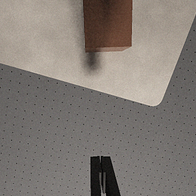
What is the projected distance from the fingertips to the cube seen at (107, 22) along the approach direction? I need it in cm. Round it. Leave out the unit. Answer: 5
